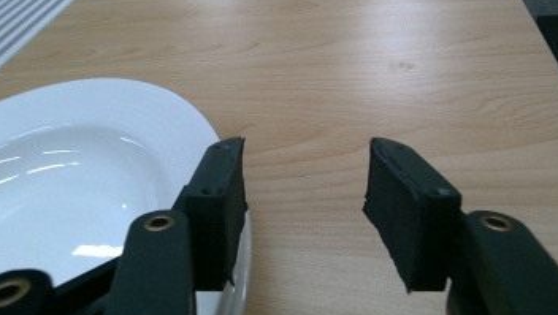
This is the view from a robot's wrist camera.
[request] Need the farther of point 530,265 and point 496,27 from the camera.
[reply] From the camera's viewpoint, the farther of point 530,265 and point 496,27 is point 496,27.
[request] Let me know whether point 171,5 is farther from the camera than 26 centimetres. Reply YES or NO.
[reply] YES
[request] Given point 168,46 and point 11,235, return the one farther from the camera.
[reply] Between point 11,235 and point 168,46, the one that lies farther from the camera is point 168,46.
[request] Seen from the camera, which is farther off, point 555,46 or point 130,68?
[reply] Given point 555,46 and point 130,68, the farther one from the lens is point 555,46.
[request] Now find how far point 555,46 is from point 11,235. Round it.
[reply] Point 555,46 lies at a distance from point 11,235 of about 168 centimetres.
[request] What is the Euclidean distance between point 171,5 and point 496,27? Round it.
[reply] Going straight from point 171,5 to point 496,27 covers 31 centimetres.
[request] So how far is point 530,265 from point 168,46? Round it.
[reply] The direct distance between point 530,265 and point 168,46 works out to 32 centimetres.
